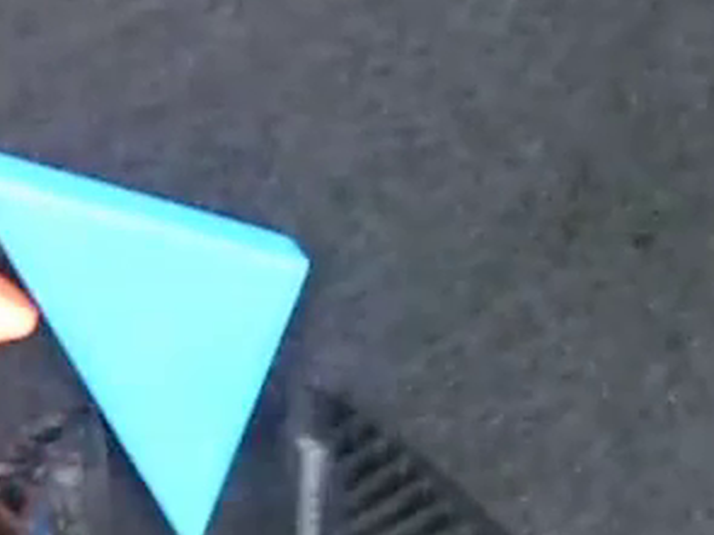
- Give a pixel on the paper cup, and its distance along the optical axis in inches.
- Not visible.
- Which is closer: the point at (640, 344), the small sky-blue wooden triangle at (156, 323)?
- The small sky-blue wooden triangle at (156, 323).
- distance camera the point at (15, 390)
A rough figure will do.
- 4 in.
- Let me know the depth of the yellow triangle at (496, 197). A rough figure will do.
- Yellow triangle not found.
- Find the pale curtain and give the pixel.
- Not found.
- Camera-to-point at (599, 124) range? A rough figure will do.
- 5 in.
